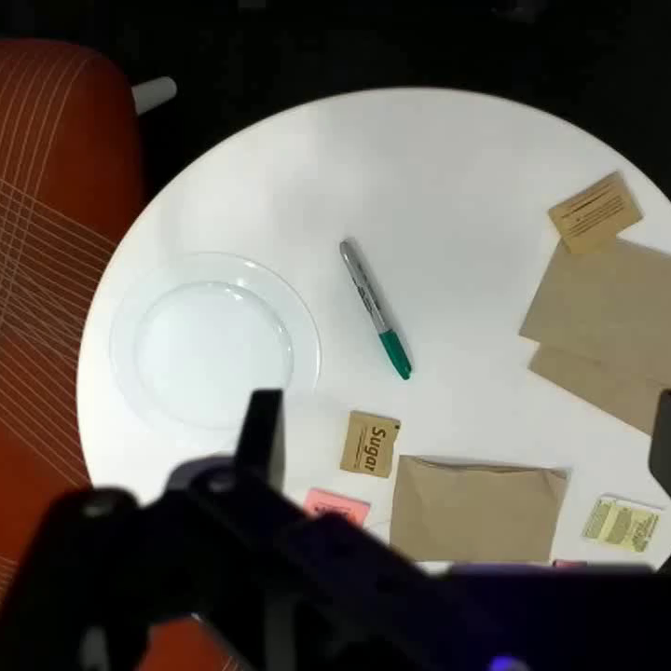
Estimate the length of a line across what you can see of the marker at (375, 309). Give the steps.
Real size: about 13.6 cm
Opposite edges: (343, 240), (408, 379)
Apparent size = sqrt((408 - 343)^2 + (379 - 240)^2) = 153 px
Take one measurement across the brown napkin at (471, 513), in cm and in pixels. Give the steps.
Real size: about 16.0 cm
Opposite edges: (392, 506), (555, 522)
Apparent size = sqrt((555 - 392)^2 + (522 - 506)^2) = 164 px
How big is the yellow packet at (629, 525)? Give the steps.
Real size: about 6.5 cm
Opposite edges: (591, 514), (652, 533)
Apparent size = sqrt((652 - 591)^2 + (533 - 514)^2) = 64 px
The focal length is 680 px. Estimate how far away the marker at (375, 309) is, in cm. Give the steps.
Distance from the camera = focal length * real size / apparent size = 680 * 13.6 / 153 = 60.4 cm
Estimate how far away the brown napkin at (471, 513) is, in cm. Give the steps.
Distance from the camera = focal length * real size / apparent size = 680 * 16.0 / 164 = 66.3 cm
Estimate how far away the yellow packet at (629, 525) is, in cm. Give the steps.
Distance from the camera = focal length * real size / apparent size = 680 * 6.5 / 64 = 69.1 cm
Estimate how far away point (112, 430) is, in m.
0.644
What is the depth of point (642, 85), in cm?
121.5
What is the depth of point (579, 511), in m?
0.666
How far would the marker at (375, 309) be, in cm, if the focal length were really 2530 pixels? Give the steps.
Distance from the camera = focal length * real size / apparent size = 2530 * 13.6 / 153 = 224.9 cm
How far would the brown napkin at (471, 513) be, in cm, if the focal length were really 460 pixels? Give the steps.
Distance from the camera = focal length * real size / apparent size = 460 * 16.0 / 164 = 44.9 cm
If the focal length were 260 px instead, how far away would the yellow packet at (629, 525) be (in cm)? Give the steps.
Distance from the camera = focal length * real size / apparent size = 260 * 6.5 / 64 = 26.4 cm
